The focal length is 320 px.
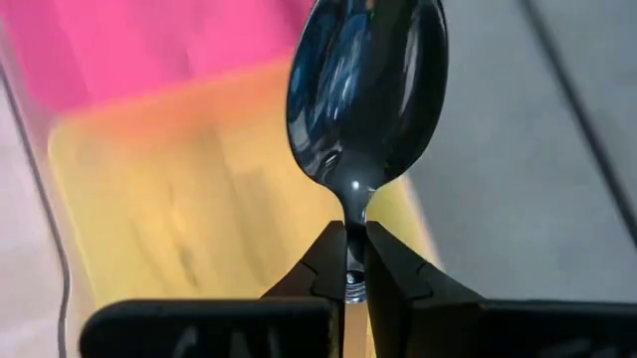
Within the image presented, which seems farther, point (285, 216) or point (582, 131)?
point (582, 131)

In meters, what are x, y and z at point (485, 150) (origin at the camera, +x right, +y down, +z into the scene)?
(0.665, -0.123, 1.312)

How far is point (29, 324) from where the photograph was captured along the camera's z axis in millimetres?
219

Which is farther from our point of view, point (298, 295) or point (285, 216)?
point (285, 216)

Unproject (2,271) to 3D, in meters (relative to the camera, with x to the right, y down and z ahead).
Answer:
(-0.219, 0.062, 0.220)

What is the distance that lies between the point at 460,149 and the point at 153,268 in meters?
1.27

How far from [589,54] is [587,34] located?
0.10 metres

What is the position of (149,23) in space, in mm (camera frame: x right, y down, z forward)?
(-140, -128, 260)

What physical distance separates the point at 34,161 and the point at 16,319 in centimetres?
10.9

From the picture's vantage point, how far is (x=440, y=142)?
4.197 ft

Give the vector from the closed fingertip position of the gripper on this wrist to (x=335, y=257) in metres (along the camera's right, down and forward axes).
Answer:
(-0.007, 0.000, -0.031)

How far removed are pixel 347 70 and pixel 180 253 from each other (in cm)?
20.8

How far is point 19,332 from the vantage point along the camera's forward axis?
217mm

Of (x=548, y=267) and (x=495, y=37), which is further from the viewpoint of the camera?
(x=495, y=37)

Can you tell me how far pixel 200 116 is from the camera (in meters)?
0.24

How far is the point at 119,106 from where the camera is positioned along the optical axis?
0.25 meters

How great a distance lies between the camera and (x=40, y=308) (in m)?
0.22

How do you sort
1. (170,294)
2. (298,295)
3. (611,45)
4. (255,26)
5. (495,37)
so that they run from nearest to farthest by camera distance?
1. (298,295)
2. (170,294)
3. (255,26)
4. (495,37)
5. (611,45)

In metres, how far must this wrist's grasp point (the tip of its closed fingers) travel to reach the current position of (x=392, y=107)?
0.04

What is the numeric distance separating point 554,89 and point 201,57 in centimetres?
166.5

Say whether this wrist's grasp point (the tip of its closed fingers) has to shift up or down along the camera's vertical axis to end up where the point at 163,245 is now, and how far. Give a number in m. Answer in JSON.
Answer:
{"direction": "down", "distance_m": 0.030}

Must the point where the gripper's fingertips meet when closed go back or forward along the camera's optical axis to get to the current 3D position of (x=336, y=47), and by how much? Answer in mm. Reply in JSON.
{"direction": "back", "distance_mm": 20}

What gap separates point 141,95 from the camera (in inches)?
9.91

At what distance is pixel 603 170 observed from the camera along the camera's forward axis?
1.41 meters

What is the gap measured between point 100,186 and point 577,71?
6.237 feet

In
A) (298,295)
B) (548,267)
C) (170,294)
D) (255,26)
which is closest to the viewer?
(298,295)

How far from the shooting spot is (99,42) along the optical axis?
0.823ft
